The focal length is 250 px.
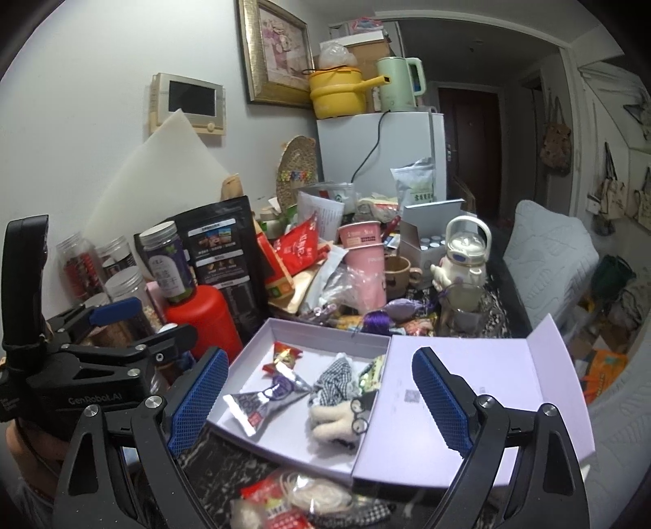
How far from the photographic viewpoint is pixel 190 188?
0.494 metres

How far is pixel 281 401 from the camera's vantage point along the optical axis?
0.325 m

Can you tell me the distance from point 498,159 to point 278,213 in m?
3.625

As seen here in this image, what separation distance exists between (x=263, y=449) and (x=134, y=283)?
0.262 m

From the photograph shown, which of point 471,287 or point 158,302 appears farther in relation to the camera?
point 471,287

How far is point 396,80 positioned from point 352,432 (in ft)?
3.479

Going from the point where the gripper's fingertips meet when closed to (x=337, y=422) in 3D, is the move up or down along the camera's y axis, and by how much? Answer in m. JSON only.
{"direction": "down", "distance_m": 0.129}

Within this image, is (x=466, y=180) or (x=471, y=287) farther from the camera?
(x=466, y=180)

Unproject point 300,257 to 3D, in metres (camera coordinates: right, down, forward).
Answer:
(-0.043, -0.042, 0.533)

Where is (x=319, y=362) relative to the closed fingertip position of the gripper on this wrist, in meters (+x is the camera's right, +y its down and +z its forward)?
(-0.003, 0.109, 0.284)

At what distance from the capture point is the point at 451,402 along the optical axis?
71 millimetres

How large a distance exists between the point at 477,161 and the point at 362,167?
3.108 metres

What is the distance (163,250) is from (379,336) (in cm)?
34.4

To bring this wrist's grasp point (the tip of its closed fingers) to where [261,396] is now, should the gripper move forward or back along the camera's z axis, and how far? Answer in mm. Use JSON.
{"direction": "forward", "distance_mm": 177}

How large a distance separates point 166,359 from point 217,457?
0.253 meters

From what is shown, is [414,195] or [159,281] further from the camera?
[414,195]

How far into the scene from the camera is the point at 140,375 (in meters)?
0.088

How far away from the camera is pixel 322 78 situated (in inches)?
29.03

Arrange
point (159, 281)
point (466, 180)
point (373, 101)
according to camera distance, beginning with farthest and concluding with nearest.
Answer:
point (466, 180) > point (373, 101) > point (159, 281)

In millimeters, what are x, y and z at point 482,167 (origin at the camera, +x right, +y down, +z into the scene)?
(2360, -1599, 2839)

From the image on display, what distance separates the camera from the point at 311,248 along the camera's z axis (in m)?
0.524

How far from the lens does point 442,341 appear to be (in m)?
0.331

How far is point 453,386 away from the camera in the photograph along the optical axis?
0.078 meters

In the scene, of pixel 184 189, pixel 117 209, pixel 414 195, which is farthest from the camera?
pixel 414 195

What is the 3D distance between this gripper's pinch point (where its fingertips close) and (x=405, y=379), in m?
0.216

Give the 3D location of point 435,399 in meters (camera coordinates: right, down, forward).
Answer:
(0.046, 0.049, 0.085)

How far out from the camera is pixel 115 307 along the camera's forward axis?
0.173m
